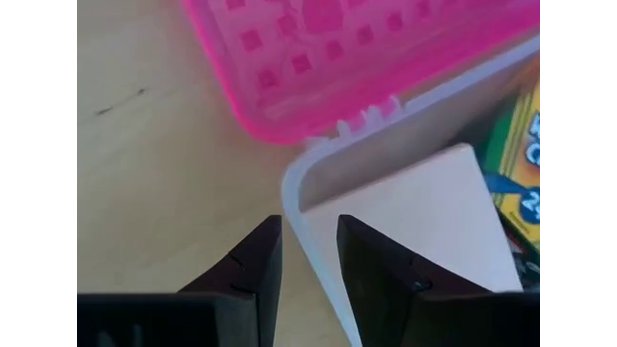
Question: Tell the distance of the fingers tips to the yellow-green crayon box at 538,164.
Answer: approx. 10.7cm

